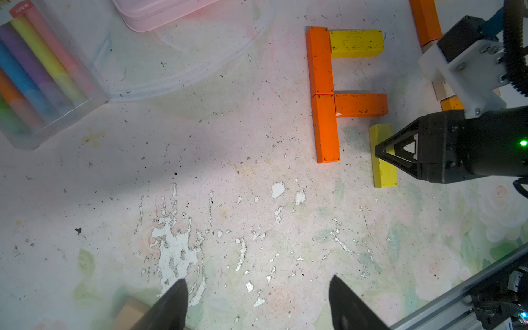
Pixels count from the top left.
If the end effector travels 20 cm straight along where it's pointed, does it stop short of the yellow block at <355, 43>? Yes
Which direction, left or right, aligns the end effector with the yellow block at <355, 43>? Right
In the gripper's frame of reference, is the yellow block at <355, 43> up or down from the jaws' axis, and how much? Up: 12.8 cm
